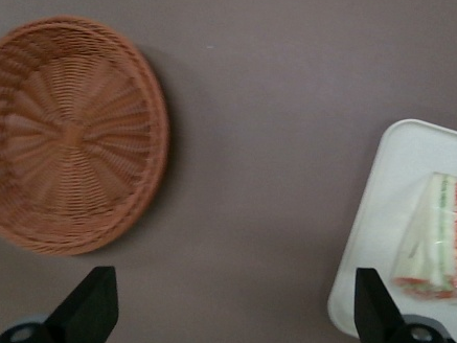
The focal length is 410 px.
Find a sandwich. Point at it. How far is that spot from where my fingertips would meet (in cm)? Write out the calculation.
Where the fingertips would meet: at (239, 272), depth ≈ 16.3 cm
Sandwich: at (441, 236), depth ≈ 45.3 cm
Ahead = object depth − fingertip depth = 45.3 − 16.3 = 29.0 cm
Right of the fingertips ≈ 20.5 cm
Down from the fingertips ≈ 5.4 cm
Straight-line distance = √(ahead² + right² + down²) = √(29.0² + 20.5² + 5.4²) = 35.9 cm
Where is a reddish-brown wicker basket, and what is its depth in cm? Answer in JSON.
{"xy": [63, 134], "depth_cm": 53.8}
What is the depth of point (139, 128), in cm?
51.7
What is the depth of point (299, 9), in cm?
50.1
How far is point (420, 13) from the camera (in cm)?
47.7
